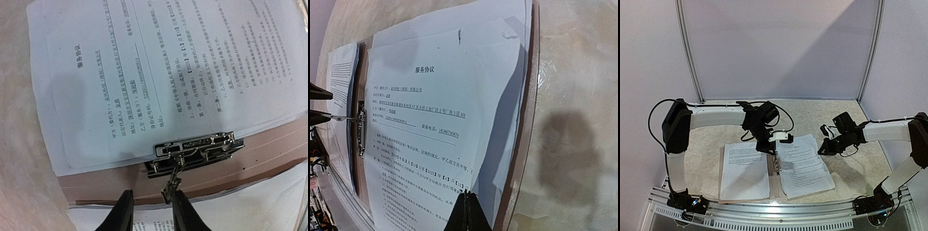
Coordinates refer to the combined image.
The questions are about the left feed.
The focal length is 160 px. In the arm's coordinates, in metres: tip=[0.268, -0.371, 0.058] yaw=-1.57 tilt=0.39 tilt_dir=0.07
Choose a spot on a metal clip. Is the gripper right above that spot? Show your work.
Metal clip: pixel (197, 148)
Where the gripper would land: (154, 166)
Gap right in the image ≈ 0.039 m
Gap up in the image ≈ 0.019 m
Image right, in the arm's axes = (cos(yaw), sin(yaw)) = (cos(-1.57), sin(-1.57)) = (0.001, -1.000)
Image up, in the arm's axes = (-sin(yaw), cos(yaw)) = (1.000, 0.001)
Move = gap right · image right + gap up · image up = 0.039 · (0.001, -1.000) + 0.019 · (1.000, 0.001) = (0.019, -0.039) m
New position = tip + move = (0.268, -0.371) + (0.019, -0.039) = (0.287, -0.410) m
Distance to move = √(0.019² + (-0.039)²) = 0.043 m
Lined up (within 0.02 m)? 0.043 ≥ 0.02, so no
